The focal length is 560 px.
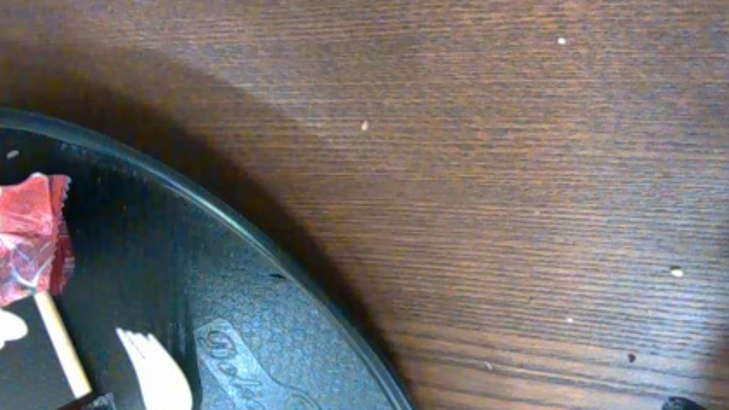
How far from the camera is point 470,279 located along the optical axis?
19.3cm

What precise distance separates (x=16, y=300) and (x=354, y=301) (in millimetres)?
169

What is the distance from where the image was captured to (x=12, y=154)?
23.3 centimetres

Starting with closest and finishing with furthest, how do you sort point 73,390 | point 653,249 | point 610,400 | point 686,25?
point 686,25
point 653,249
point 610,400
point 73,390

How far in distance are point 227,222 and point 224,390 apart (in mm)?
89

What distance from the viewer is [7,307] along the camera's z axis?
270 millimetres

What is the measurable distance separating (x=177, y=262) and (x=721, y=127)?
196mm

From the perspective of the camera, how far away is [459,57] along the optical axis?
0.558 ft

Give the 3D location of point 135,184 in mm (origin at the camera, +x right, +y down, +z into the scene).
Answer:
(-89, -8, 222)

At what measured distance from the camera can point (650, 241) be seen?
0.17 meters

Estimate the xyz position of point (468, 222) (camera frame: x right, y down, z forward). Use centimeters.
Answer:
(3.5, 0.6, 18.7)

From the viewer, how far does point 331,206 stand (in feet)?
0.66

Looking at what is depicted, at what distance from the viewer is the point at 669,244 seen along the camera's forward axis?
0.547 feet

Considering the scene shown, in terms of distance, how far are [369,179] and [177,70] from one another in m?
0.08

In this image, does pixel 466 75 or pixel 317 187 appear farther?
pixel 317 187

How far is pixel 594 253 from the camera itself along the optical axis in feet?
0.58

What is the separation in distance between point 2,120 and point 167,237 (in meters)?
0.07

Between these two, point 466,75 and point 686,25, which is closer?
point 686,25

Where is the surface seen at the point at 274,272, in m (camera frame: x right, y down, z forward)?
(-0.034, 0.026, 0.214)

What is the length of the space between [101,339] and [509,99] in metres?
0.21

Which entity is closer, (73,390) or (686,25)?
(686,25)

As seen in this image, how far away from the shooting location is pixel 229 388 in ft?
0.80

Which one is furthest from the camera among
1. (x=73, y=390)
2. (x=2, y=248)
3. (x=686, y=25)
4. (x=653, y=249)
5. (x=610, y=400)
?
(x=73, y=390)
